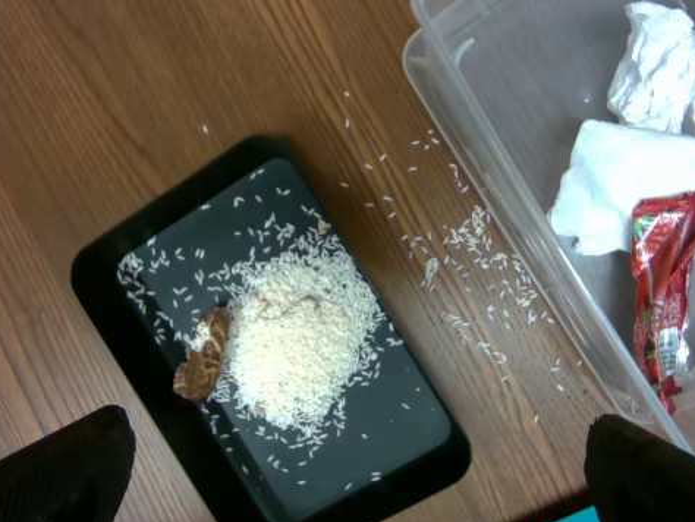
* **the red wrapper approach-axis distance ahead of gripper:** 209 mm.
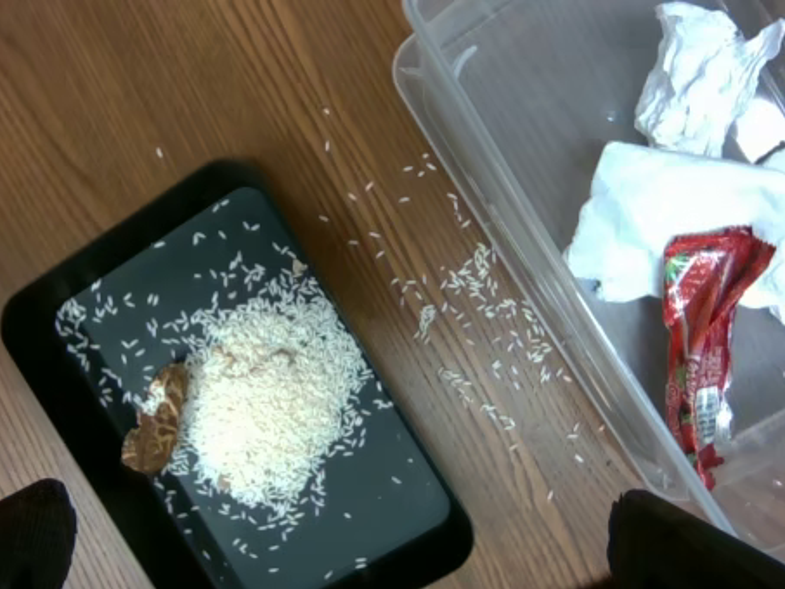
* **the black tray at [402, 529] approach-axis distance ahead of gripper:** 192 mm.
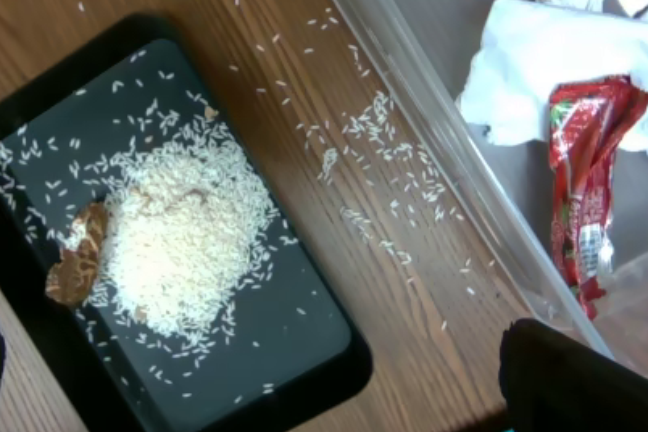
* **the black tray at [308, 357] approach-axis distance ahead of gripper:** 192 mm.
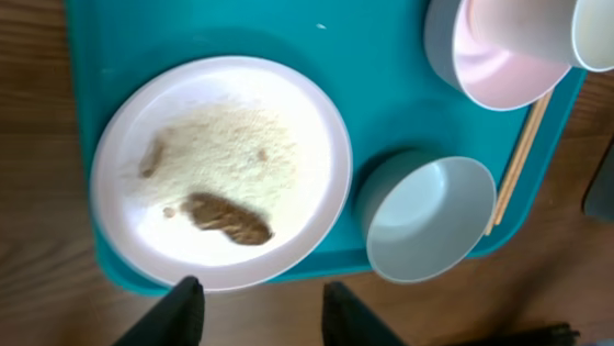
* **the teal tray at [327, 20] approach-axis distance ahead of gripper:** 199 mm.
